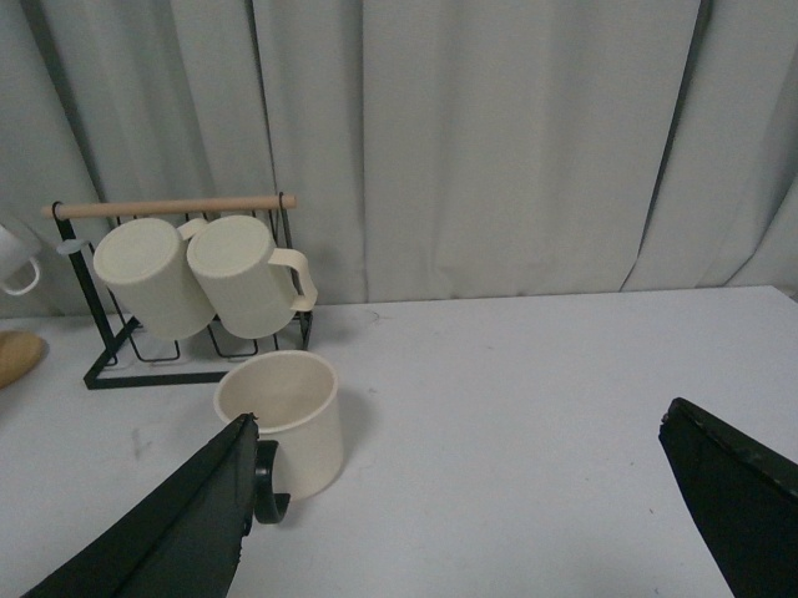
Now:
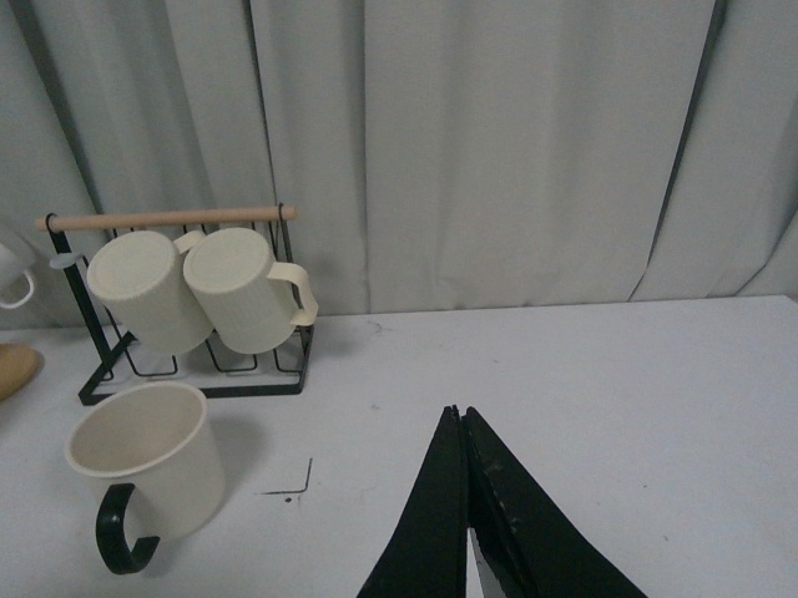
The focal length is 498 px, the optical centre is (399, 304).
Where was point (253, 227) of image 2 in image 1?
[254, 215]
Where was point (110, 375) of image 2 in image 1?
[114, 360]
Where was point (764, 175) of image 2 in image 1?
[750, 167]
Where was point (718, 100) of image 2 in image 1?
[705, 94]
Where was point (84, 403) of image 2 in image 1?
[88, 387]
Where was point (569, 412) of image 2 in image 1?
[560, 396]
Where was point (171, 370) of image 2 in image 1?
[174, 355]
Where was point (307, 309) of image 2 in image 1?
[306, 295]
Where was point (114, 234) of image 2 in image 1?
[117, 222]
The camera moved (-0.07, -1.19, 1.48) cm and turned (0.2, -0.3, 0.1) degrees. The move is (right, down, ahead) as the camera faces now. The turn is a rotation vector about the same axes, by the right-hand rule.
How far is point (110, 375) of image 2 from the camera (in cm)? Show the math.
In image 1: (114, 360)
Lens distortion: small
With the camera's turn undone = (114, 360) rotated by (-0.2, 0.3, -0.1) degrees = (117, 362)
Disparity in y = 362 - 375 = -13 px
Pixels from centre = 362 - 304 = 58 px
Depth = (focal length × move down - pixels from centre × move ahead) / disparity = (498 × (-1.19) - 58 × 1.48) / (-13) = (-592.62 - 85.84) / (-13) = -678.46 / (-13) = 52.2 cm
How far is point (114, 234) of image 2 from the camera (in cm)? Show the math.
In image 1: (117, 222)
Lens distortion: small
With the camera's turn undone = (117, 222) rotated by (-0.2, 0.3, -0.1) degrees = (120, 225)
Disparity in y = 225 - 234 = -9 px, too small to triangulate
Estimated depth ≈ 51.8 cm
